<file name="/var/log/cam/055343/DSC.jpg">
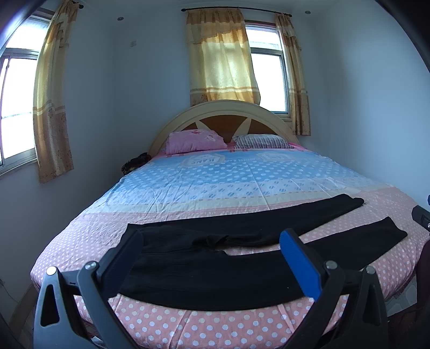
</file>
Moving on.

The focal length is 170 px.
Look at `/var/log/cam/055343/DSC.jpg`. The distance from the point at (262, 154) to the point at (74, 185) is 170.9 cm.
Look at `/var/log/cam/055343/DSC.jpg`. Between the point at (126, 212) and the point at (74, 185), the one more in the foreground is the point at (126, 212).
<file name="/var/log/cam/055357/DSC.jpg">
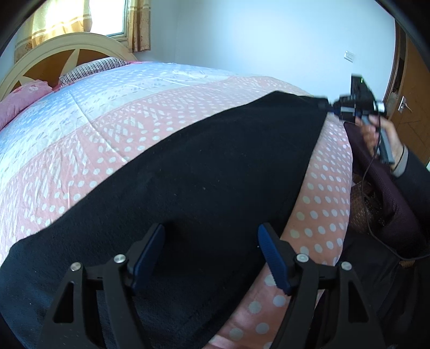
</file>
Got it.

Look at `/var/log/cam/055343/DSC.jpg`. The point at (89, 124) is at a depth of 134.7 cm.
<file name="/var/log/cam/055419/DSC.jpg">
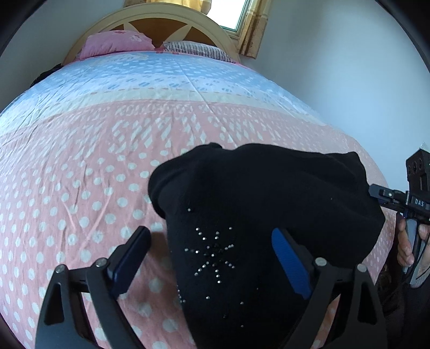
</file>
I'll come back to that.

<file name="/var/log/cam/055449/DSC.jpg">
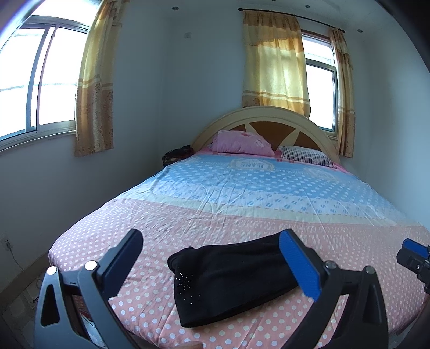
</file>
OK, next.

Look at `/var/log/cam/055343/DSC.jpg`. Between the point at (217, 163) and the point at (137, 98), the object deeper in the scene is the point at (137, 98).
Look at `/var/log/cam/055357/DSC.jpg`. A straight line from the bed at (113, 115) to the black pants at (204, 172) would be 25.0 cm long.
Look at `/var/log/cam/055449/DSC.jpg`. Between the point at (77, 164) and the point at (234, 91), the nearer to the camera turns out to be the point at (77, 164).
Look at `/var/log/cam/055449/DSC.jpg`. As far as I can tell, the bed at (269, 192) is 70.2 cm from the camera.
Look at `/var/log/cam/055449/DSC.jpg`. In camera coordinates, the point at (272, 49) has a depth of 141.4 cm.
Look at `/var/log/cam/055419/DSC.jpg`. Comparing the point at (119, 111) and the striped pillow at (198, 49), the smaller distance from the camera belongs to the point at (119, 111).
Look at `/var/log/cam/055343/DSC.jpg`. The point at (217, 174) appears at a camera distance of 89.3 cm.
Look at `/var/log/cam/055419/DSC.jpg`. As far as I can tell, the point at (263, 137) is 26.0 cm from the camera.
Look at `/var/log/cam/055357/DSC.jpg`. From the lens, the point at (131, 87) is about 40.3 cm away.
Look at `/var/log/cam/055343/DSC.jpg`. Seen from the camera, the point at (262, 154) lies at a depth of 129.7 cm.
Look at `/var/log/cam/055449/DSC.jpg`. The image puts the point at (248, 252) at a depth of 32.0 cm.
